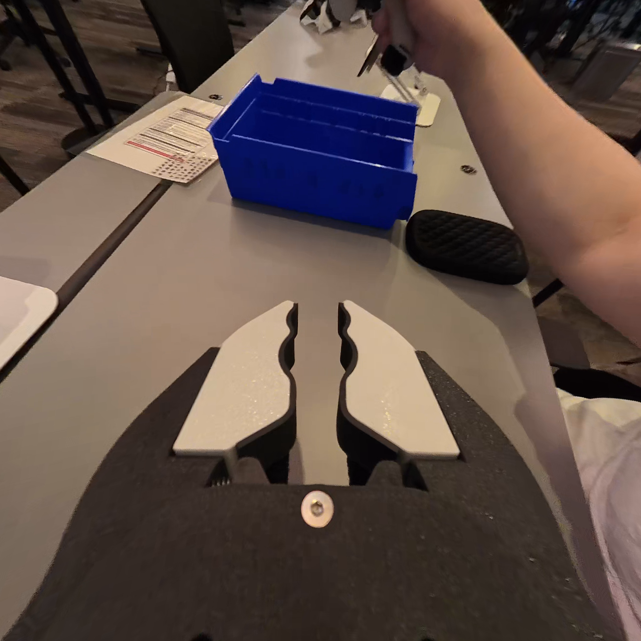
Is point column 395, row 140 or point column 490, row 265 the nearer one? Format: JSON
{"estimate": "point column 490, row 265"}
Which one's nearer, point column 408, row 117 or point column 151, row 4? Format: JSON
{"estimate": "point column 408, row 117"}
Work out how far point column 241, row 37 is from the camera's viewpoint. Give it in centimetres. Roughly is fine. Format: JSON
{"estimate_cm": 292}
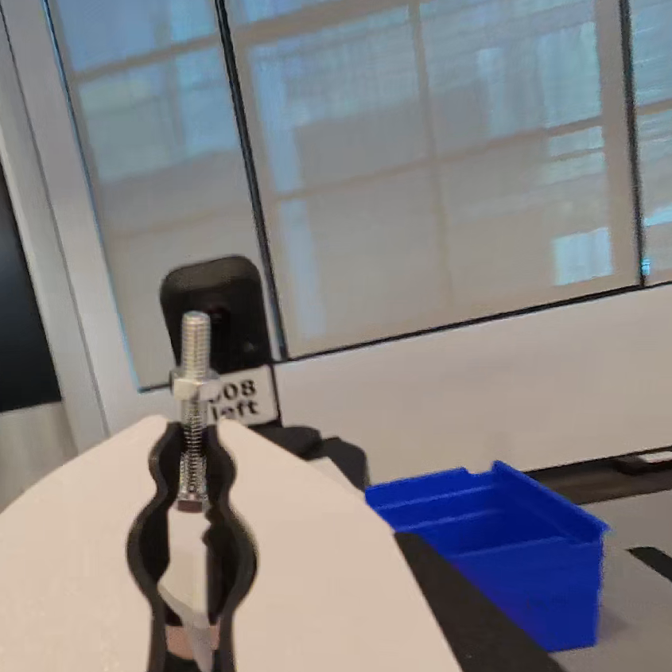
Is point column 113, row 627 or point column 322, row 120 the nearer one? Format: JSON
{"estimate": "point column 113, row 627"}
Which one's nearer, point column 94, row 223 or point column 134, row 600? Format: JSON
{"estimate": "point column 134, row 600"}
Work out how far point column 211, row 24 is from the camera's viewpoint. Give it in centimetres. Roughly is fine. Format: JSON
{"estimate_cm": 295}
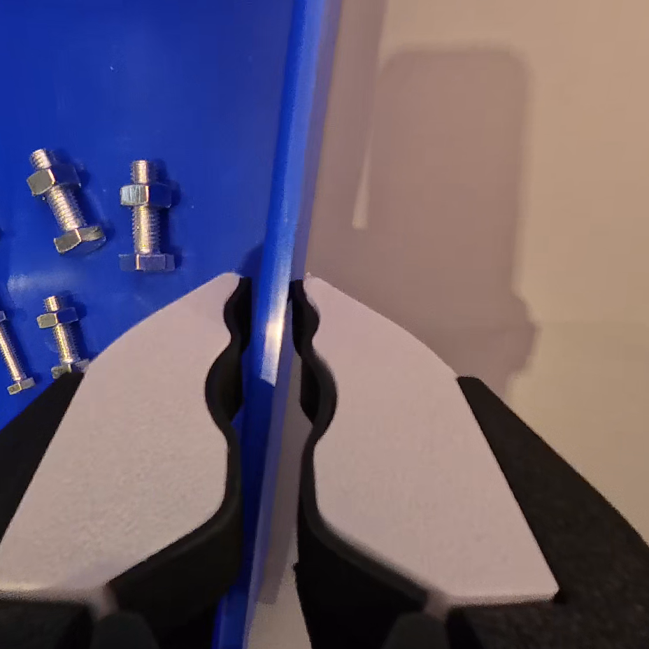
Is point column 35, row 619 or point column 527, row 346 the nearer one? Format: JSON
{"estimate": "point column 35, row 619"}
Which one's nearer, point column 563, row 591 or point column 23, row 163? Format: JSON
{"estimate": "point column 563, row 591"}
Work out how far point column 189, row 212 is from the camera's viewpoint. Give it in centimetres. Roughly is fine. Format: JSON
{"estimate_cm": 20}
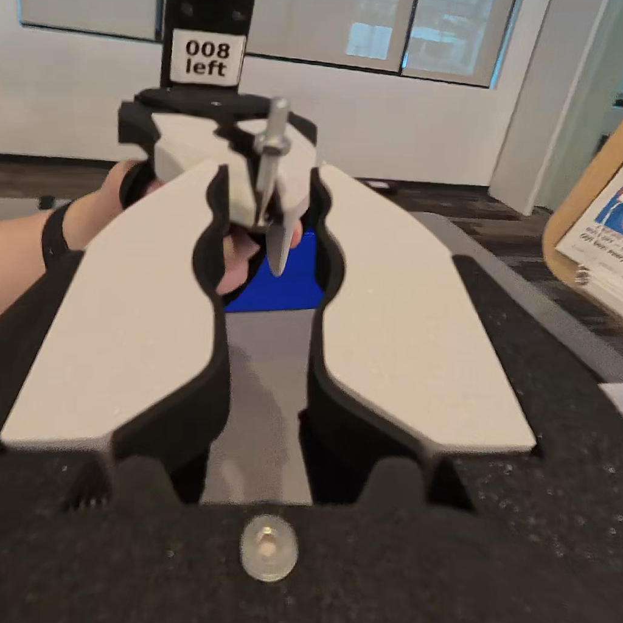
Is point column 509, row 57 or point column 622, row 521 the nearer one? Format: JSON
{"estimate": "point column 622, row 521"}
Which one's nearer, point column 218, row 530 or point column 294, row 442? Format: JSON
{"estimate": "point column 218, row 530"}
Work out how far point column 254, row 572 is from the camera's viewpoint. Give it in centimetres. Roughly is fine. Format: JSON
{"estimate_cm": 5}
